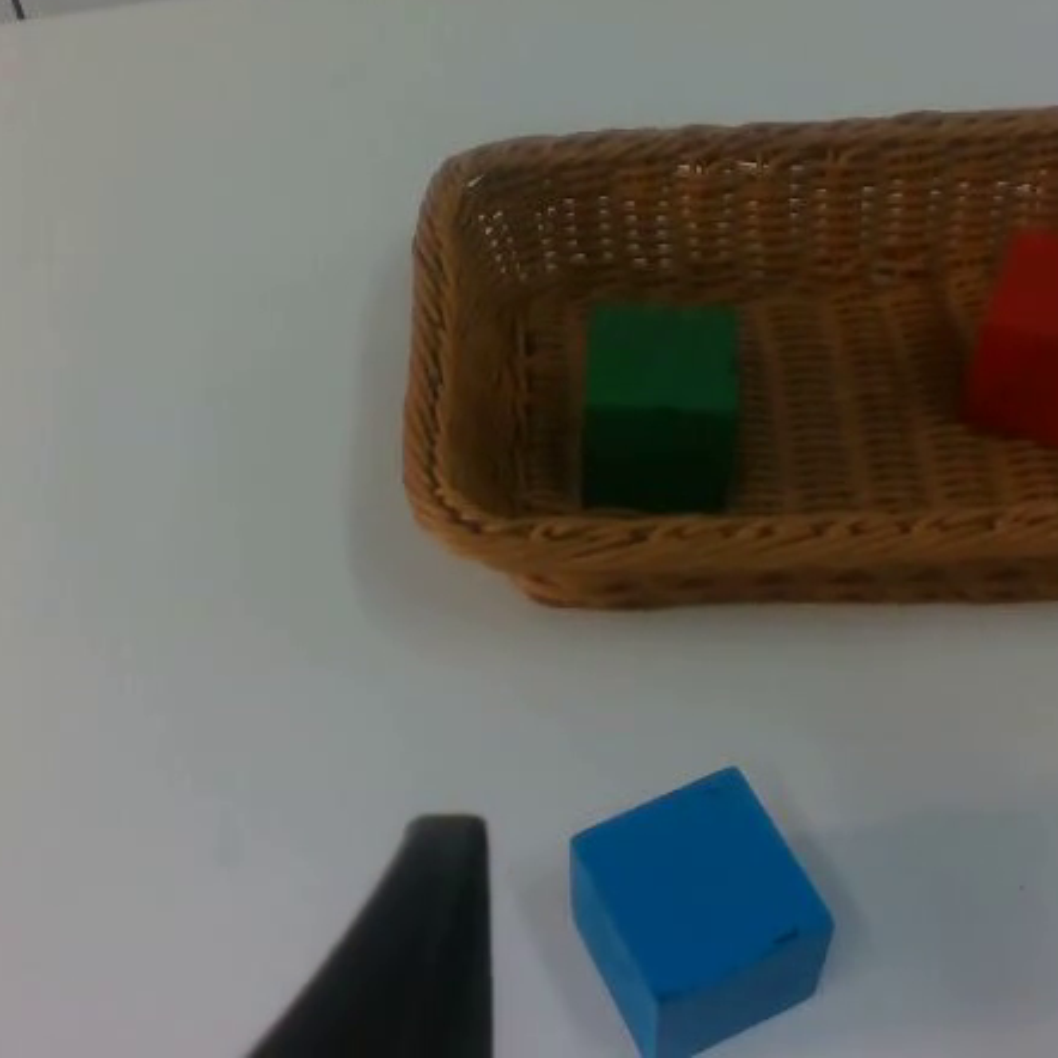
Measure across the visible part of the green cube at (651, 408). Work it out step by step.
True span ≈ 4.7 cm
Endpoints: (586, 406), (736, 411)
Span in the image = √((736 − 586)² + (411 − 406)²) = 150 px
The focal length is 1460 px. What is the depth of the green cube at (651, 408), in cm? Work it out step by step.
Distance = focal length × true span ÷ span in the image = 1460 × 4.7 ÷ 150 = 45.7 cm
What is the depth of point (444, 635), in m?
0.479
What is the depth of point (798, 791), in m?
0.439
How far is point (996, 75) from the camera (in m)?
0.663
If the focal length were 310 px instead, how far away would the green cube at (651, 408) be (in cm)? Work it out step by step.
Distance = focal length × true span ÷ span in the image = 310 × 4.7 ÷ 150 = 9.7 cm
